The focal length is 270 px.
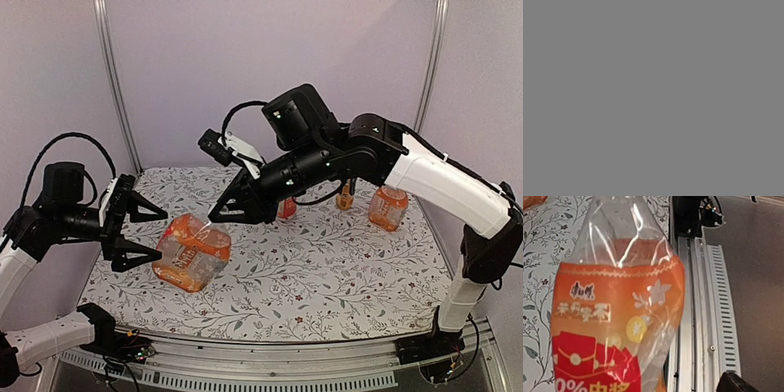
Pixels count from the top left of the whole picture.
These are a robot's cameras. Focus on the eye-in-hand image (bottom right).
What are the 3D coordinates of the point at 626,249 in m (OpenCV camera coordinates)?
(-0.011, -0.018, 0.107)

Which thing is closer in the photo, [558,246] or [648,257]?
[648,257]

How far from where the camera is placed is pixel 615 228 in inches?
4.34

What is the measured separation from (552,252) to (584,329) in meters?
0.51

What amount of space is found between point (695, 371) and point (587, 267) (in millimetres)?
374

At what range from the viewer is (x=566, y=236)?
23.21 inches

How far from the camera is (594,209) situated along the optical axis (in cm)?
11.5

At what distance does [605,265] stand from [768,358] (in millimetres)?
451

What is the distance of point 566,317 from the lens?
0.301ft

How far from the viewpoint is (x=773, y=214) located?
0.79m

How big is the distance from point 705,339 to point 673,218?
1.165 ft

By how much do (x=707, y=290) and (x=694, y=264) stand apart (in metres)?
0.07

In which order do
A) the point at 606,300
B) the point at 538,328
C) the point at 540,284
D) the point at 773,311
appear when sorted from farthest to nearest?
the point at 773,311 → the point at 540,284 → the point at 538,328 → the point at 606,300

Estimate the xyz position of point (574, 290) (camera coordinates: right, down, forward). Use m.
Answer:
(-0.028, -0.001, 0.094)

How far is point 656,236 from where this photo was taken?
118mm

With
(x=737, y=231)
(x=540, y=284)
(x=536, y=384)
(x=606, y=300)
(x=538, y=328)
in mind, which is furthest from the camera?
(x=737, y=231)

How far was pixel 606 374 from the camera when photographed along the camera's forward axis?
92 millimetres

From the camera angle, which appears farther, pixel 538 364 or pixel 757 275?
pixel 757 275

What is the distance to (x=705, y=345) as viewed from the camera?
18.22 inches

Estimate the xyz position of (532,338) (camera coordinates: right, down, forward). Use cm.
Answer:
(-20.0, 7.9, 41.8)

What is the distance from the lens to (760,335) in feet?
1.61

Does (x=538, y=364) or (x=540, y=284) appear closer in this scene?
(x=538, y=364)

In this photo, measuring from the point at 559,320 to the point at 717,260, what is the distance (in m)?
0.55
